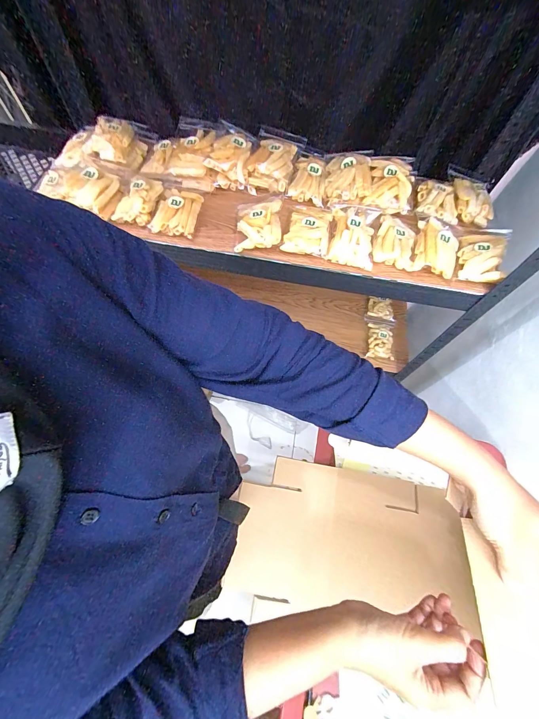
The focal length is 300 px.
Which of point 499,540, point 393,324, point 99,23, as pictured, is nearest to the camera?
point 499,540

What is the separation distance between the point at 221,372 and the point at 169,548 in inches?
5.82

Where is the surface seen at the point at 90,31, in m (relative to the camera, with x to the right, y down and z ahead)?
(-0.334, -0.610, 0.554)

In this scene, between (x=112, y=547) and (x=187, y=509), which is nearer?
(x=112, y=547)

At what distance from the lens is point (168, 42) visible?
52.1 centimetres

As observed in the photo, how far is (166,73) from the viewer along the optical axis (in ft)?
1.870

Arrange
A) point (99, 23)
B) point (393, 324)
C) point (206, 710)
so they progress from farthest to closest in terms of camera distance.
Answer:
point (393, 324) > point (99, 23) > point (206, 710)

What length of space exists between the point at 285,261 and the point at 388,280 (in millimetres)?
193

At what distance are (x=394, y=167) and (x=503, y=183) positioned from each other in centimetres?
42.0

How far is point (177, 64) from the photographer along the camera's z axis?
1.792 ft

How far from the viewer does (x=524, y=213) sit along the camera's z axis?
69.2 centimetres

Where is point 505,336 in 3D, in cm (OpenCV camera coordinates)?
(52.5, -5.1, 66.2)

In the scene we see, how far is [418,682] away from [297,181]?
0.714 m

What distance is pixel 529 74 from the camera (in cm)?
46.0

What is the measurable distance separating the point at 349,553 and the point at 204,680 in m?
0.333

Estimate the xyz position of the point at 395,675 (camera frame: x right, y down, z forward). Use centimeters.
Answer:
(9.6, 24.1, 22.7)

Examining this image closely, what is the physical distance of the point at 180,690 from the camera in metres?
0.218

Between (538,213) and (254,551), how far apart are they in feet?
2.981

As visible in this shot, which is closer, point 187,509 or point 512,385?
point 187,509

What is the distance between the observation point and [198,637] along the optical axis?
0.798 ft

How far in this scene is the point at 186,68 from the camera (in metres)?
0.547

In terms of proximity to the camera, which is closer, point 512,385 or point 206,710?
point 206,710

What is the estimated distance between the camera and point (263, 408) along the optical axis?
1.272 metres
